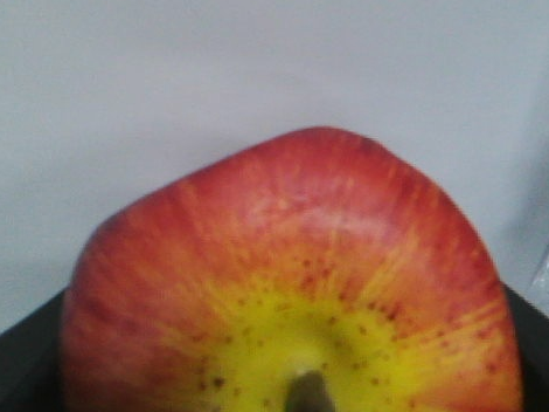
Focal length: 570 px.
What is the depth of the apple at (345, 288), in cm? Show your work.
True size: about 6.0 cm
Edge pixels: (69, 288), (499, 288)
Size in pixels = 499 - 69 = 430 px
Distance = focal length * true size / size in pixels = 570 * 6.0 / 430 = 8.0 cm
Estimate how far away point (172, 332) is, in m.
0.068
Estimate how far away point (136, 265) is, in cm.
7.7
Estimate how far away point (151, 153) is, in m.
0.139
